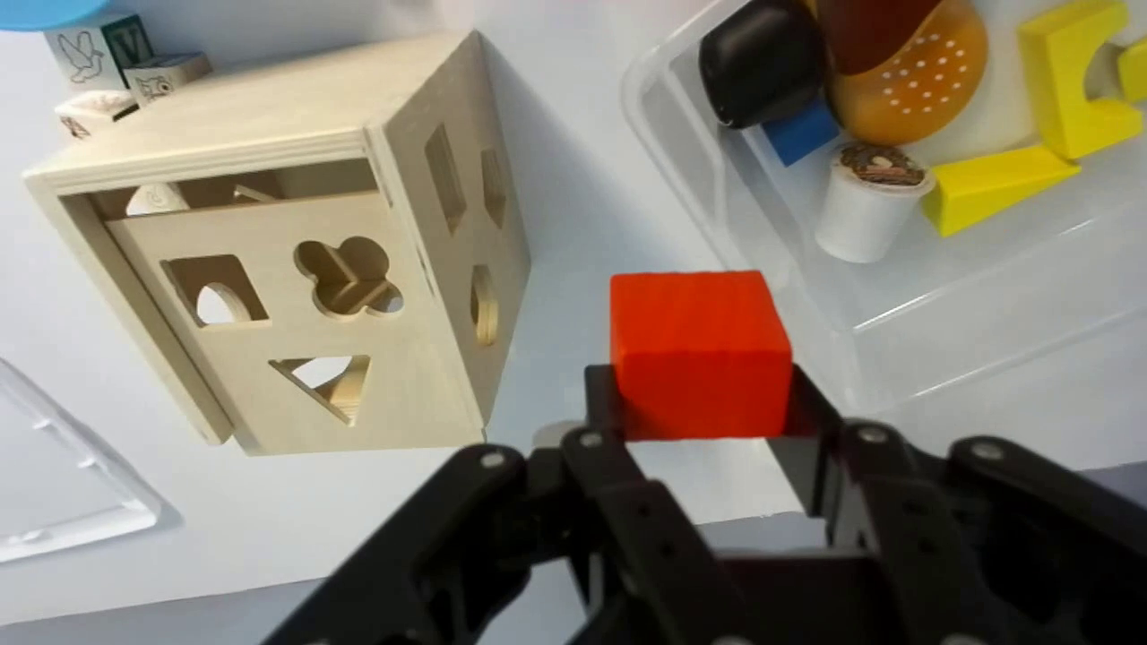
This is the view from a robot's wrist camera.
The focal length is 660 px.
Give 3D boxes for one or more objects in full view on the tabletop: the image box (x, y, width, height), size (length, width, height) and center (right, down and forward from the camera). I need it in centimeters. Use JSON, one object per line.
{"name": "wooden shape sorter box", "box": [26, 32, 503, 422], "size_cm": [15.8, 14.1, 14.3], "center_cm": [-10.7, -4.1, 32.3]}

